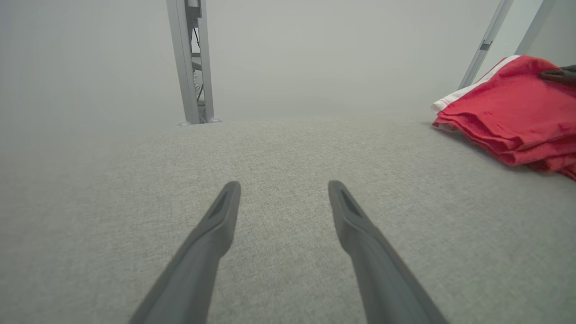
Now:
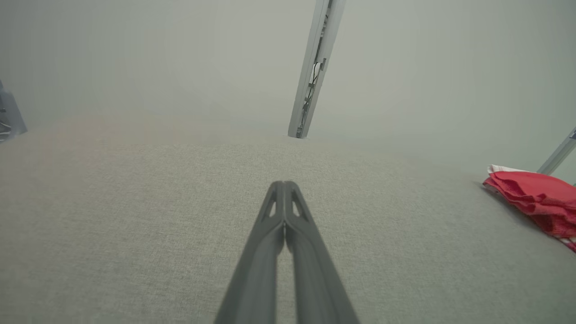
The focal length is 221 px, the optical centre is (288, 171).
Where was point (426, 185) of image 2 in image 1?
[380, 149]
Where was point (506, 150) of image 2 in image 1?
[425, 79]
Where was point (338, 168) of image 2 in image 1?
[246, 167]
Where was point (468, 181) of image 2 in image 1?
[414, 122]
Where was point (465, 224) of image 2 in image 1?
[455, 197]
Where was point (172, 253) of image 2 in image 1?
out of view
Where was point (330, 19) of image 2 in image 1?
out of view
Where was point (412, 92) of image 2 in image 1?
[322, 31]
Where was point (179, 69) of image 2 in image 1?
out of view
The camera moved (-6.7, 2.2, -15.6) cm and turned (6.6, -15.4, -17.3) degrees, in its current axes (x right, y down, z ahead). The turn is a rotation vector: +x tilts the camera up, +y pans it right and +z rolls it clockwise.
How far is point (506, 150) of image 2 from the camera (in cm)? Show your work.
Same point in image 1: (425, 79)
Lens distortion: too large to triangulate
Estimated depth ≈ 81.2 cm
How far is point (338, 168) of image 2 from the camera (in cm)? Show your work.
Same point in image 1: (246, 167)
Lens distortion: small
With the camera's turn undone = (246, 167) rotated by (-6.6, 15.4, 17.3) degrees = (304, 189)
Disparity in x = 304 - 338 = -34 px
Pixels from centre = 304 - 288 = 16 px
Depth = (focal length * move right - pixels from centre * move ahead) / disparity = (221 * (-6.7) - 16 * (-15.6)) / (-34) = (-1480.7 - (-249.6)) / (-34) = -1231.1 / (-34) = 36.2 cm
